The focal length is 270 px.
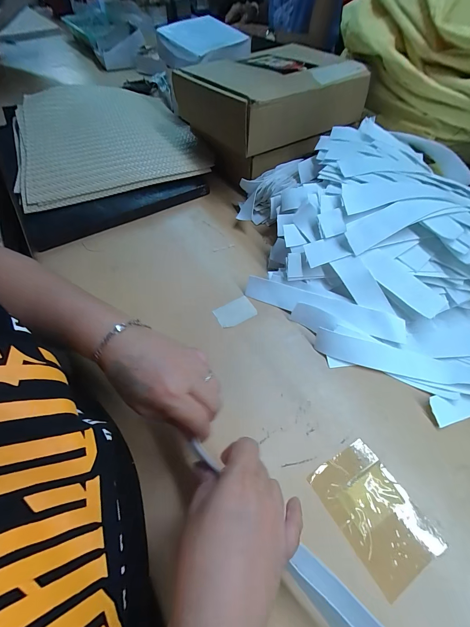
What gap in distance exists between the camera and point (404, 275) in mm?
325

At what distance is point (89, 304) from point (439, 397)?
0.381 metres

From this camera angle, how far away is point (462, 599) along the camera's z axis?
0.218 metres

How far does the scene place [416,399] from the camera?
0.999ft

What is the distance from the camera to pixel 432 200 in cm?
32.0

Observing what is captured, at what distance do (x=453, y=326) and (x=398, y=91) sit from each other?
39.8 centimetres

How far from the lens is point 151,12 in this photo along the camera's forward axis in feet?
3.316

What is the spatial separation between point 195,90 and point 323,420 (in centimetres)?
51.9

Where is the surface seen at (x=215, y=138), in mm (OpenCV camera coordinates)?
(-33, -300, 469)

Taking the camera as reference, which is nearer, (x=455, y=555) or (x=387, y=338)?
(x=455, y=555)

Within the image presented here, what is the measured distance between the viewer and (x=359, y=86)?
0.443m

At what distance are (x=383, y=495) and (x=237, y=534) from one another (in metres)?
0.173

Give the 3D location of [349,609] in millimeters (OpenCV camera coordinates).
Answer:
(80, 205, 190)

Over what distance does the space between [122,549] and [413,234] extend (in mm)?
408

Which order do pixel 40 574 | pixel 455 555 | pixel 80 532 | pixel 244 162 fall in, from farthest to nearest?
pixel 244 162, pixel 455 555, pixel 80 532, pixel 40 574

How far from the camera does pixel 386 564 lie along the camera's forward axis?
231 millimetres

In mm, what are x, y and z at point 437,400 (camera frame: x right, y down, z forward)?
(223, 95, 302)

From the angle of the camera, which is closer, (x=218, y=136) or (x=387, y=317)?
(x=387, y=317)

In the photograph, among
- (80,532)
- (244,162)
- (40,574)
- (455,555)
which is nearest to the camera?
(40,574)

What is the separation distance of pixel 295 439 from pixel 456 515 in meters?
0.151

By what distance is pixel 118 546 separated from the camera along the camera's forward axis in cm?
19.1

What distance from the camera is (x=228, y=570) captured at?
0.491 ft
